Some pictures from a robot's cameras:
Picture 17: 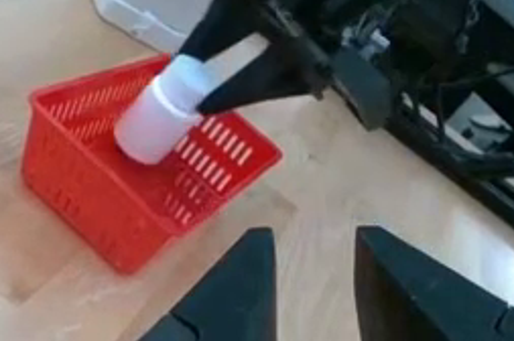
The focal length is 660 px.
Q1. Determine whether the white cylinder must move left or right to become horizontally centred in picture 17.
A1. right

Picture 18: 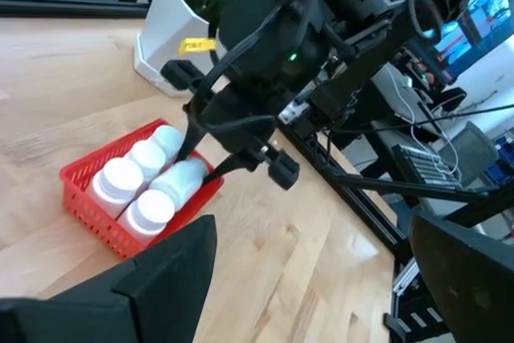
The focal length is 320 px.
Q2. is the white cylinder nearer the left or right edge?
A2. left

